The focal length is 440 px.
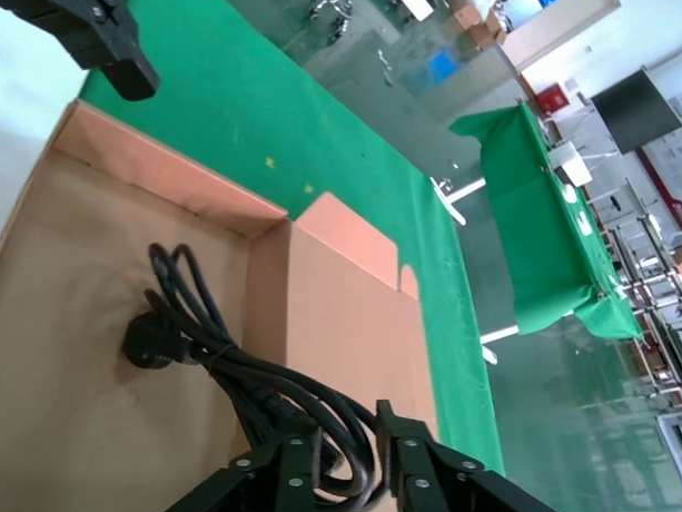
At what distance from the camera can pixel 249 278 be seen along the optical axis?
0.381 metres

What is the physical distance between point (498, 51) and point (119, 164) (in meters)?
6.850

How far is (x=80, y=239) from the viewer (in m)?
0.287

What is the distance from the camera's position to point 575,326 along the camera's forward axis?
11.393 ft

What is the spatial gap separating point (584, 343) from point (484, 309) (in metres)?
1.617

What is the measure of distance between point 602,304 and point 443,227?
113.5 centimetres

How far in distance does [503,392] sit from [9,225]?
219.0 cm

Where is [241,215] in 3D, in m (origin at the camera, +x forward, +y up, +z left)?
(0.373, 0.035, 0.085)

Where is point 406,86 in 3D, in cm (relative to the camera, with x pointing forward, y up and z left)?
(321.8, 125.3, -48.3)

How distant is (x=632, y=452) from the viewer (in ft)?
10.295

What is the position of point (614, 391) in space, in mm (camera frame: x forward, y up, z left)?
(3479, -1087, -2200)

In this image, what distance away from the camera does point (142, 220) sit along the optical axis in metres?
0.328

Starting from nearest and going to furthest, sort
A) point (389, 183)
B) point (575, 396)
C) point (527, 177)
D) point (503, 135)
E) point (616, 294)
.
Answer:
point (389, 183) < point (616, 294) < point (527, 177) < point (503, 135) < point (575, 396)

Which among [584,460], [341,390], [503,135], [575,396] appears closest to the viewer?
[341,390]

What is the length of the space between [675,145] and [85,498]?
678.7 cm

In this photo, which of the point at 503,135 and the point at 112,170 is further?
the point at 503,135

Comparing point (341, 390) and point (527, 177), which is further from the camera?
point (527, 177)

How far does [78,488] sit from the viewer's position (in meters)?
0.232

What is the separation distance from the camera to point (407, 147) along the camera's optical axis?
9.040 feet

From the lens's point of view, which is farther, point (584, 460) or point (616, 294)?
point (584, 460)

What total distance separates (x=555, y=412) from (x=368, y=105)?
2.086 meters

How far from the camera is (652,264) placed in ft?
15.239

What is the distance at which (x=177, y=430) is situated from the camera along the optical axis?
285mm
